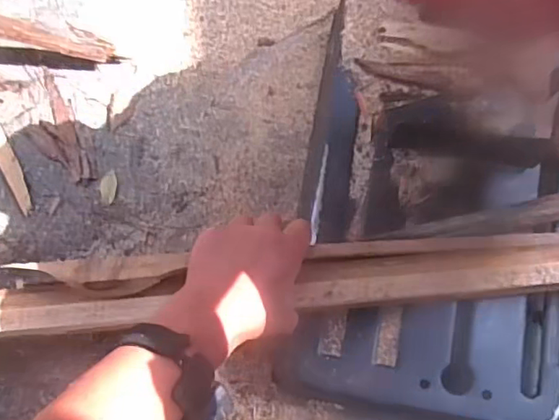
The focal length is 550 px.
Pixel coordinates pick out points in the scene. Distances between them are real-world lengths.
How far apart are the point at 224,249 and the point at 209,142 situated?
226mm

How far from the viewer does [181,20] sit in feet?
2.13

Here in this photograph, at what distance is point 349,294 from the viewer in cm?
45.9

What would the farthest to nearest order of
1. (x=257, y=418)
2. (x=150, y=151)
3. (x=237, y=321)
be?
(x=150, y=151) → (x=257, y=418) → (x=237, y=321)

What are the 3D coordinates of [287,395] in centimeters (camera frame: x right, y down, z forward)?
(0.8, 18.8, 54.4)

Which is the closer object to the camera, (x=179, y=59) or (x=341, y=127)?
(x=341, y=127)

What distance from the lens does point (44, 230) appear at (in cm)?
57.4

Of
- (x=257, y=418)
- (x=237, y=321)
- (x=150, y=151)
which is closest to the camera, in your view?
(x=237, y=321)

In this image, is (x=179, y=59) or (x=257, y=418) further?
(x=179, y=59)

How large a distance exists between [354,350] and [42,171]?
0.37 m

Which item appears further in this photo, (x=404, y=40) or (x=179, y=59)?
(x=179, y=59)

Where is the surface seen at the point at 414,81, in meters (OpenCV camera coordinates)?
(0.133, -0.124, 0.563)

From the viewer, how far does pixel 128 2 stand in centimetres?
65.4

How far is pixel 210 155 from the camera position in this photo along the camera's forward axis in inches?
24.05

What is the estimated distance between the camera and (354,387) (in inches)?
19.13

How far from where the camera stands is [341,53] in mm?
566

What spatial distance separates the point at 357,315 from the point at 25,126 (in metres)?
0.40

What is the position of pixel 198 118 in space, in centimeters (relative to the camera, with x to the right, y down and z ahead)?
(-8.9, -9.8, 62.1)

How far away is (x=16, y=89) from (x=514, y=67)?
515mm

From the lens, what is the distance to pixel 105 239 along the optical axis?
57.4cm

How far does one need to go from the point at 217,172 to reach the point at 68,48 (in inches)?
7.84

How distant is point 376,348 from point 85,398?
28.2cm

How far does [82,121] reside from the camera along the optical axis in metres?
0.60
